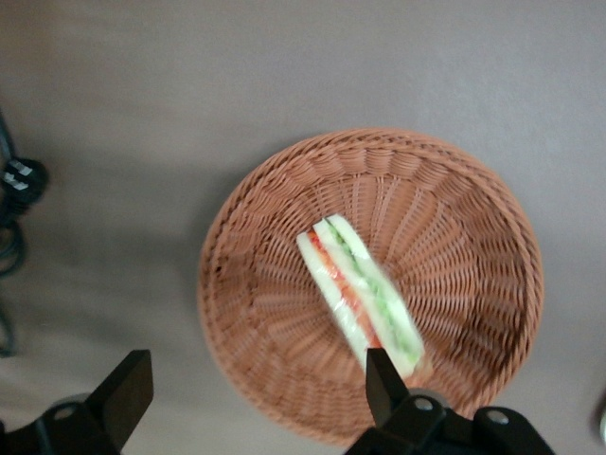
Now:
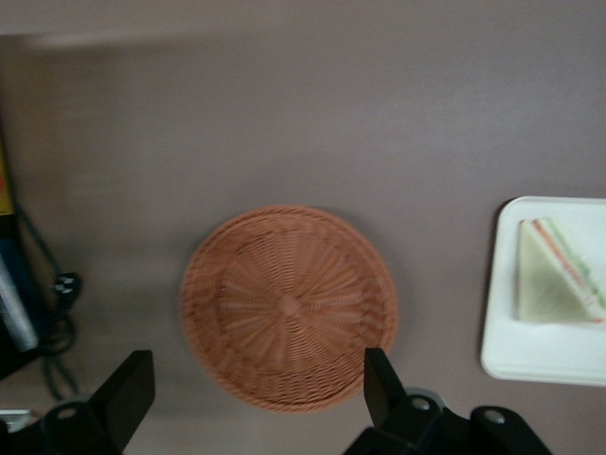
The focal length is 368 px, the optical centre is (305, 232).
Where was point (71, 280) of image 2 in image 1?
[30, 170]
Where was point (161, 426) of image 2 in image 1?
hidden
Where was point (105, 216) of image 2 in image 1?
[106, 84]
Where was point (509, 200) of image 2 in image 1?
out of view
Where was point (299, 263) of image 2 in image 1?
[395, 233]
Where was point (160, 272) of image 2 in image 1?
[175, 194]
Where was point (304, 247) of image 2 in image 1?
[410, 211]
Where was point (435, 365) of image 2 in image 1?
[531, 415]
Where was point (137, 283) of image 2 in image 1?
[135, 202]
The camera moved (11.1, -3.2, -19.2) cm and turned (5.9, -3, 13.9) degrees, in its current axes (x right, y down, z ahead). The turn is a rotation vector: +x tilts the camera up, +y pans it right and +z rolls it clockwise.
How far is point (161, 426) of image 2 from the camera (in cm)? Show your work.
Same point in image 1: hidden, so can't triangulate
Depth ≈ 60.4 cm
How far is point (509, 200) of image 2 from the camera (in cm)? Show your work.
Same point in image 1: out of view, so can't triangulate
Depth ≈ 50.1 cm
